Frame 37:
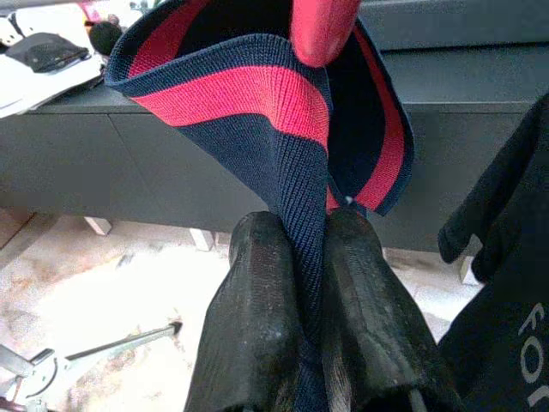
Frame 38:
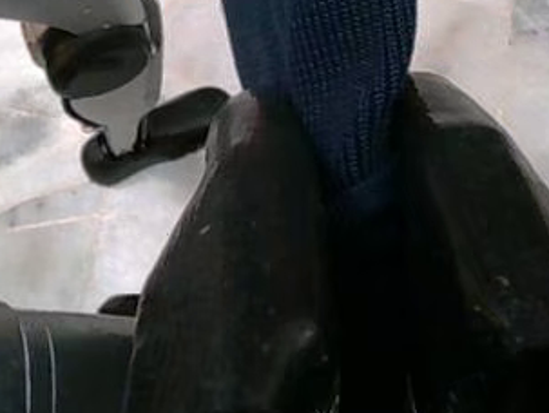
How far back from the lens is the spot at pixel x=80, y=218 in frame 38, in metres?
0.858 meters.
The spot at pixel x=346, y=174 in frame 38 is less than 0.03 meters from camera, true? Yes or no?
No.
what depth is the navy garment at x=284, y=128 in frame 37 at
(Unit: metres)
0.074 meters.
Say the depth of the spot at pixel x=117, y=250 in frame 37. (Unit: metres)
1.063 meters.
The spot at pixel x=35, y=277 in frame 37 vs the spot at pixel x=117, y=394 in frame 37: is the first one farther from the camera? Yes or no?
Yes.
